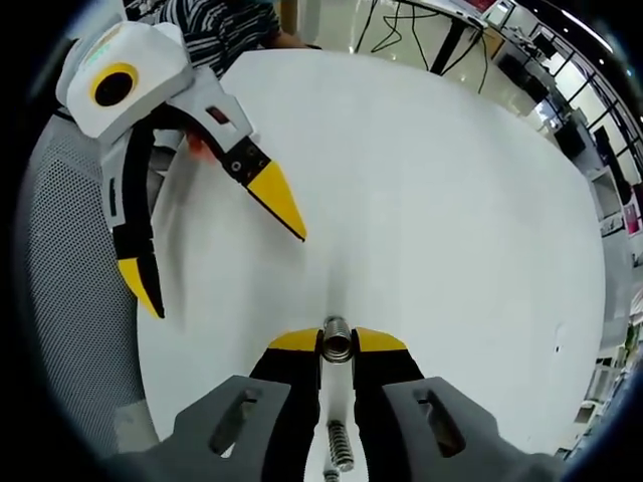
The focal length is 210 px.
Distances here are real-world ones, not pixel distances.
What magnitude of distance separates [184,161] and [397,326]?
0.270m

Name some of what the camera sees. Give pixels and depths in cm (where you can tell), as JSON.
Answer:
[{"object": "coil spring", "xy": [339, 335], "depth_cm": 10.8}, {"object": "grey mesh chair", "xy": [71, 301]}]

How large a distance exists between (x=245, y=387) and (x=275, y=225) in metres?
0.135

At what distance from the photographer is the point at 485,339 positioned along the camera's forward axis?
157mm

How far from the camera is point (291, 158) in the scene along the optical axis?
0.193 meters

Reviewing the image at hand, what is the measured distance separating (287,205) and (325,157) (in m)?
0.100

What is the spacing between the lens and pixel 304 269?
0.165 m

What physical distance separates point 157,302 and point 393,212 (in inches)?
8.13

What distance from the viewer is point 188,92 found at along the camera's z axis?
0.269 ft

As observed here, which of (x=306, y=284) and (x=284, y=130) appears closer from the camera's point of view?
(x=306, y=284)

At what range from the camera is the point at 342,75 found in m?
0.239

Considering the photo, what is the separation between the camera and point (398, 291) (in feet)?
0.544

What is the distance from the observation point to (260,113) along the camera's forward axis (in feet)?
0.683

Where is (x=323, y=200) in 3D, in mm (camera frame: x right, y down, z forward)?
(-5, -33, 182)

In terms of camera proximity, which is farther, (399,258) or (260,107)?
(260,107)

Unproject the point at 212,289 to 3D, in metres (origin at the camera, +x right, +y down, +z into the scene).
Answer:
(-0.097, 0.042, 0.154)

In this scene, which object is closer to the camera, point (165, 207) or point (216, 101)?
point (216, 101)

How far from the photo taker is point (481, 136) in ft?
0.770
